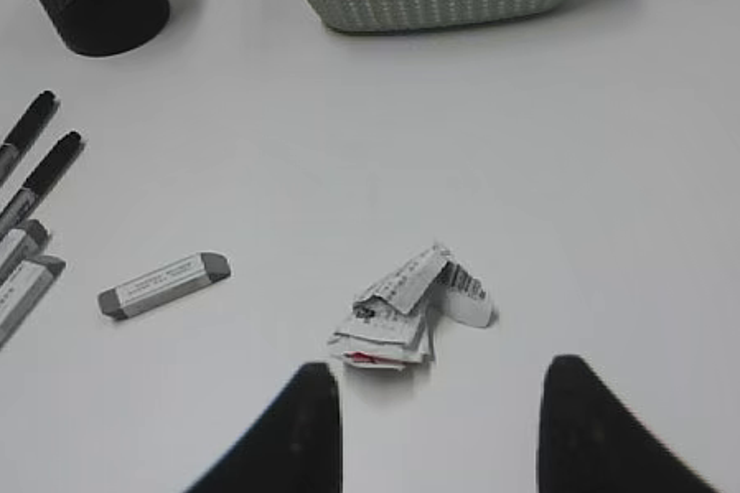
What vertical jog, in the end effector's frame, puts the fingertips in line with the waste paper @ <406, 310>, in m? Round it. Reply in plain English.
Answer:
The up/down offset of the waste paper @ <406, 310> from the tool axis, in the gripper frame, is 0.10 m down.
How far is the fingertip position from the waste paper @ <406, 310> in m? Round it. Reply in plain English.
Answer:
From the fingertips, the distance to the waste paper @ <406, 310> comes to 0.23 m.
